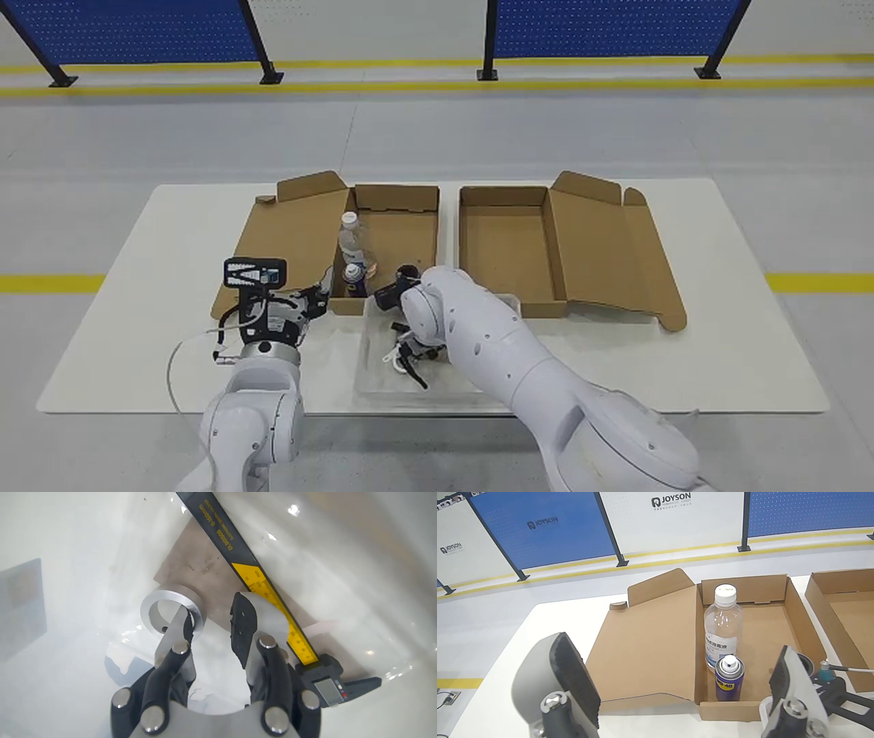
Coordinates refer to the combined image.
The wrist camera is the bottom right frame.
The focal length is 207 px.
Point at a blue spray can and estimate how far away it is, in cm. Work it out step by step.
Position in the image: (730, 680)
Endpoints: (715, 678), (742, 678)
Span in pixels = 742 − 715 = 27 px
Physical span ≈ 4.0 cm
Distance from the camera = focal length × physical span ÷ span in pixels = 207 × 4.0 ÷ 27 = 30.7 cm
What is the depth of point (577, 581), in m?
2.411
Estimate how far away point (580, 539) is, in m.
2.408
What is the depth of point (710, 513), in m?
2.147
